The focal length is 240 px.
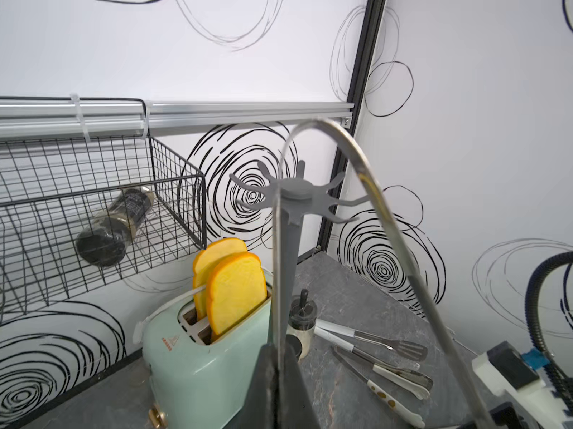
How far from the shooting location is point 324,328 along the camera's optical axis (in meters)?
0.555

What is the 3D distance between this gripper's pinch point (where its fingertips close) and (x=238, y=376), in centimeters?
31.4

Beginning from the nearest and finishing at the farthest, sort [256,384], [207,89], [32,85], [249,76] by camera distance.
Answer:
[256,384]
[32,85]
[207,89]
[249,76]

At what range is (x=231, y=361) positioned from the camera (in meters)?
0.325

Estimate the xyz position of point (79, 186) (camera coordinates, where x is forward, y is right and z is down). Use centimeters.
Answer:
(30.0, -27.1, -3.5)

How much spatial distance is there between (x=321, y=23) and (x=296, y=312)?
54.5 cm

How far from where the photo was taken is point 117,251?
0.722ft

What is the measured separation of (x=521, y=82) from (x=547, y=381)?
17.65 inches

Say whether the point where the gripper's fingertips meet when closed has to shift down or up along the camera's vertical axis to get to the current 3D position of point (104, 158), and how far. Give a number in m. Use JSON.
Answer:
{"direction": "up", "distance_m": 0.121}

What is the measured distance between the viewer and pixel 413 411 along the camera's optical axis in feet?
1.447

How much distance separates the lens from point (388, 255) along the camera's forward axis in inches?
28.08

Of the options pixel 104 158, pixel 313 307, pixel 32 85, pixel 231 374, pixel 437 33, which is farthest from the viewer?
pixel 437 33

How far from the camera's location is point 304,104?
51.1 cm

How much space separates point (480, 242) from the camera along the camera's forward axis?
0.551 meters

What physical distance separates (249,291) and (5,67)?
372mm

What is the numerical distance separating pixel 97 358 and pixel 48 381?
6.8cm

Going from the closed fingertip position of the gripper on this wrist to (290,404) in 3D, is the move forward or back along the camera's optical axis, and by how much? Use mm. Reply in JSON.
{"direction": "back", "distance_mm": 32}

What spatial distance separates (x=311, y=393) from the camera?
0.442 meters

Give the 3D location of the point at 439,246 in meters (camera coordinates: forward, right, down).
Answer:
(0.611, 0.376, 0.074)

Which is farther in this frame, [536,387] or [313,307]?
[313,307]

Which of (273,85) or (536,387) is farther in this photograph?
(273,85)

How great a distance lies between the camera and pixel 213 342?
12.69 inches

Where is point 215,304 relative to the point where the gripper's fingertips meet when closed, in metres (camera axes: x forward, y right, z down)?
(0.238, -0.095, 0.068)

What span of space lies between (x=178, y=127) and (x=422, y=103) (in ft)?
1.724

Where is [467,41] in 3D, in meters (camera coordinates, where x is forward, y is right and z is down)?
(0.485, 0.348, -0.314)

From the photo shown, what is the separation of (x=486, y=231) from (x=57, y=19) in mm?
768

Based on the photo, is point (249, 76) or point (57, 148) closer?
point (57, 148)
